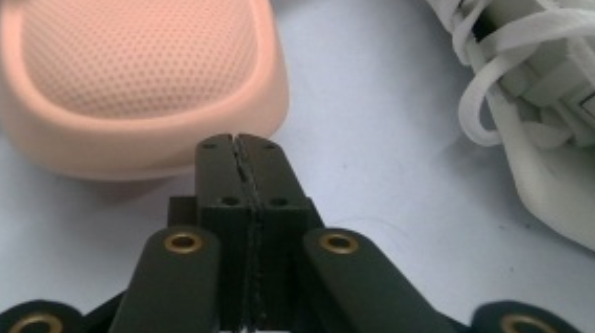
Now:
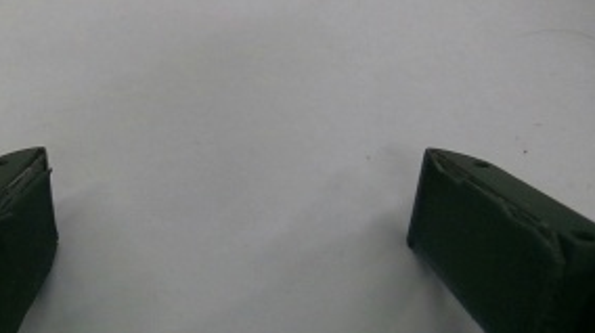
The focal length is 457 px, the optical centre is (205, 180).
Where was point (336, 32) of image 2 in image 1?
hidden
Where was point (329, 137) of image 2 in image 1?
out of view
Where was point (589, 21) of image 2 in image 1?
[384, 200]
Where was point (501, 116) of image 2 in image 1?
hidden
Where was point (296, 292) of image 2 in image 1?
out of view
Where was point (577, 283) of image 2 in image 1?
on the gripper
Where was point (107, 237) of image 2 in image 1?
out of view
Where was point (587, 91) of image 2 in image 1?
hidden
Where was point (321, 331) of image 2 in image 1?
out of view
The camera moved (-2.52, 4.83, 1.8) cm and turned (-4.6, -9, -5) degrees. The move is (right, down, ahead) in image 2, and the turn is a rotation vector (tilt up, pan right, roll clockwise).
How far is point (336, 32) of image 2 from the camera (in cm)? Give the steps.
In image 1: hidden, so can't triangulate
Estimated depth ≈ 13.2 cm
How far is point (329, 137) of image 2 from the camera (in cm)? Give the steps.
In image 1: out of view, so can't triangulate
Estimated depth ≈ 11.7 cm
